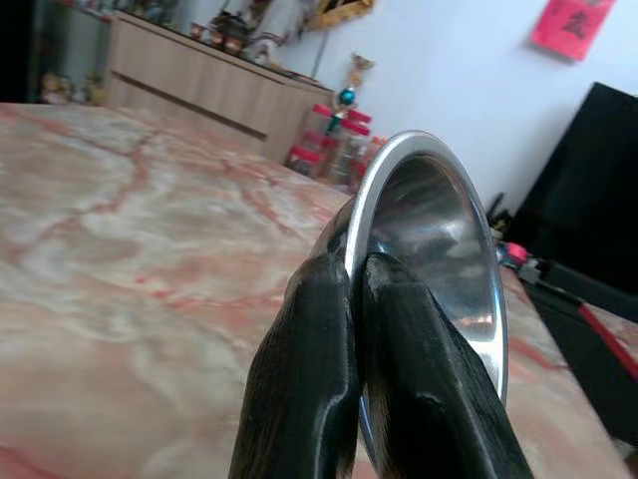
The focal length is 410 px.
The real-world distance between the spot at x=440, y=279 and the spot at x=202, y=386 is approximately 17.6 centimetres.
Between the spot at x=253, y=186 and the spot at x=112, y=74, the one that lies farther from the camera is the spot at x=112, y=74.
From the camera's viewpoint, the closer of the spot at x=412, y=264 and the spot at x=156, y=418 is the spot at x=412, y=264.
